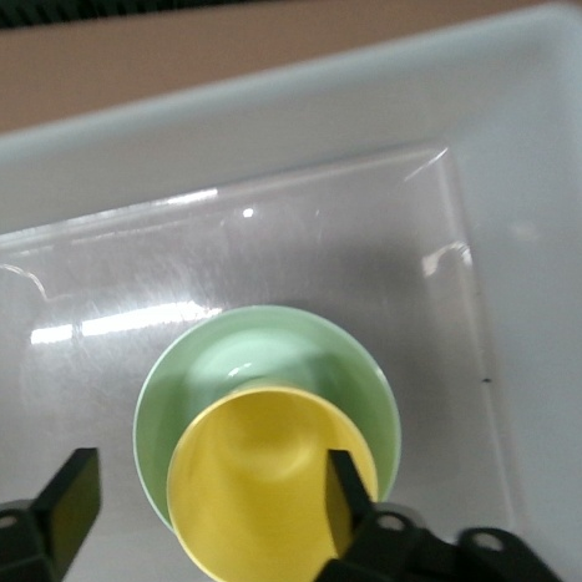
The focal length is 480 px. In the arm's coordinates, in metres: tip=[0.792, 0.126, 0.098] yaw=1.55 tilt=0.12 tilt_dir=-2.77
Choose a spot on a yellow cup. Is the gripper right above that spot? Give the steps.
Yellow cup: pixel (247, 470)
Spot straight below the gripper: (230, 428)
Gap right in the image ≈ 0.008 m
Gap up in the image ≈ -0.022 m
Image right, in the arm's axes = (cos(yaw), sin(yaw)) = (cos(1.55), sin(1.55)) = (0.021, 1.000)
Image up, in the arm's axes = (-sin(yaw), cos(yaw)) = (-1.000, 0.021)
Move = gap right * image right + gap up * image up = 0.008 * (0.021, 1.000) + (-0.022) * (-1.000, 0.021) = (0.022, 0.008) m
New position = tip + move = (0.792, 0.126) + (0.022, 0.008) = (0.814, 0.134) m
Distance to move = sqrt(0.022^2 + 0.008^2) = 0.023 m
Lined up (within 0.02 m)? 0.023 >= 0.02, so no
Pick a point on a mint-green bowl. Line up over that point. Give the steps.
Mint-green bowl: pixel (281, 345)
Spot straight below the gripper: (230, 428)
Gap right in the image ≈ 0.027 m
Gap up in the image ≈ 0.043 m
Image right, in the arm's axes = (cos(yaw), sin(yaw)) = (cos(1.55), sin(1.55)) = (0.021, 1.000)
Image up, in the arm's axes = (-sin(yaw), cos(yaw)) = (-1.000, 0.021)
Move = gap right * image right + gap up * image up = 0.027 * (0.021, 1.000) + 0.043 * (-1.000, 0.021) = (-0.042, 0.028) m
New position = tip + move = (0.792, 0.126) + (-0.042, 0.028) = (0.750, 0.154) m
Distance to move = sqrt((-0.042)^2 + 0.028^2) = 0.050 m
Lined up already (within 0.02 m)? 0.050 >= 0.02, so no
